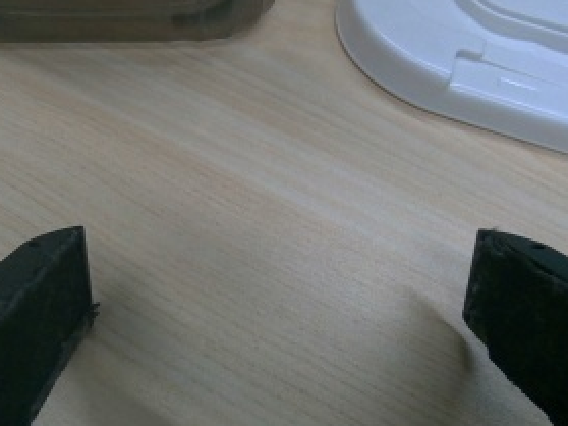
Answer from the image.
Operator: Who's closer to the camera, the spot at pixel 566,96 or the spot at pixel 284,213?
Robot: the spot at pixel 284,213
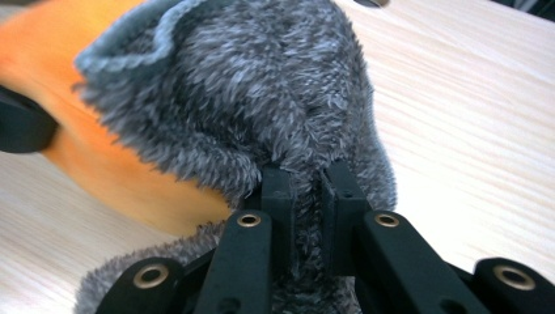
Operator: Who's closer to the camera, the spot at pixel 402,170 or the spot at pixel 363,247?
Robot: the spot at pixel 363,247
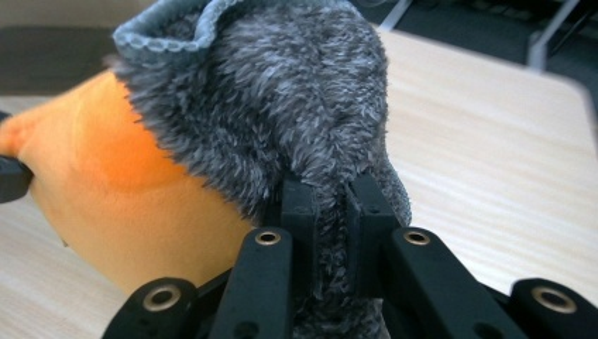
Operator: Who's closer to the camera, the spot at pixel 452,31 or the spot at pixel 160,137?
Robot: the spot at pixel 160,137
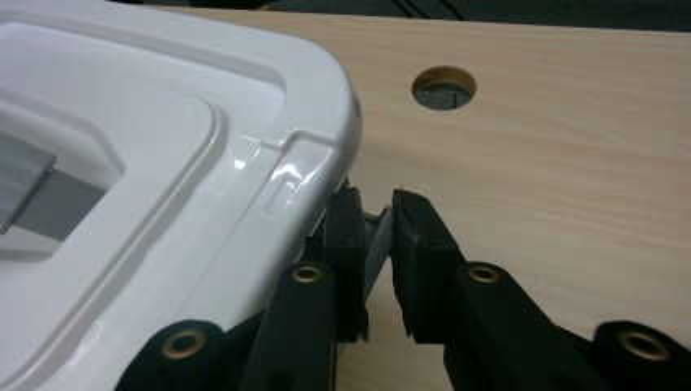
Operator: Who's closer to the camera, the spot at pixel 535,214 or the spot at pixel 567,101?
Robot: the spot at pixel 535,214
